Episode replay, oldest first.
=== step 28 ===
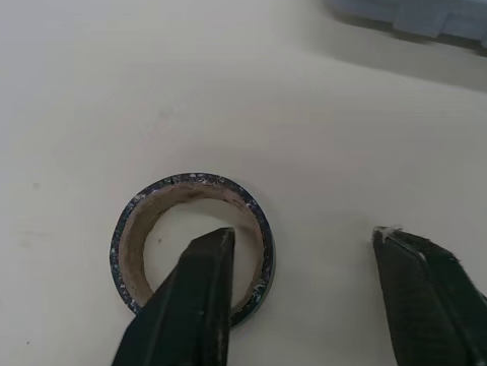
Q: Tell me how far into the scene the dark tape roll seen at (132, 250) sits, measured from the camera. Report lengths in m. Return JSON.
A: {"answer_m": 0.108}
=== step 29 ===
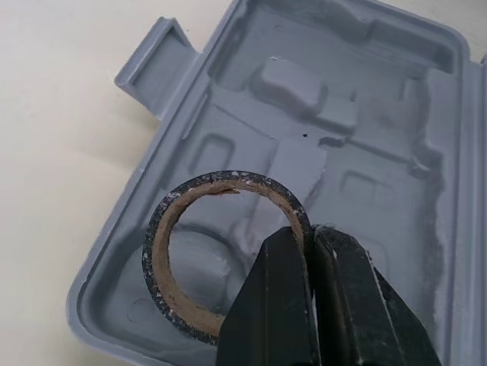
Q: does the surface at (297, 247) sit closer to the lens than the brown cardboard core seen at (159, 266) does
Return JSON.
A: {"answer": true}
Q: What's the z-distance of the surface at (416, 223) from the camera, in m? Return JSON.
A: {"answer_m": 0.161}
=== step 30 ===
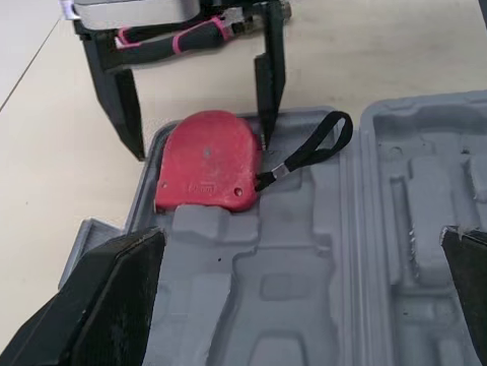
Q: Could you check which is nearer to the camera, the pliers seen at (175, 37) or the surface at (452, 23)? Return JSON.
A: {"answer": "surface at (452, 23)"}
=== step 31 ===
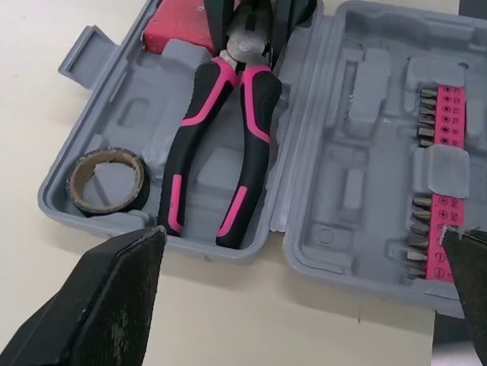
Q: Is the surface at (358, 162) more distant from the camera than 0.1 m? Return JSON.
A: {"answer": true}
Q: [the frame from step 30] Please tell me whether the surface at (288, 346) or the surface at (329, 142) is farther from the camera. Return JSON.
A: {"answer": "surface at (329, 142)"}
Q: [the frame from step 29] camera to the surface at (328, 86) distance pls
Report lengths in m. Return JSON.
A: {"answer_m": 0.198}
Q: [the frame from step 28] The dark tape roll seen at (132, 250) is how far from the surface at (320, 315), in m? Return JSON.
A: {"answer_m": 0.053}
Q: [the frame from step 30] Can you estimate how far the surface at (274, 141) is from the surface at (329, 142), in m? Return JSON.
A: {"answer_m": 0.035}
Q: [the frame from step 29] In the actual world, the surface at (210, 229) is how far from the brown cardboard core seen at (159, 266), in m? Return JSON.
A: {"answer_m": 0.042}
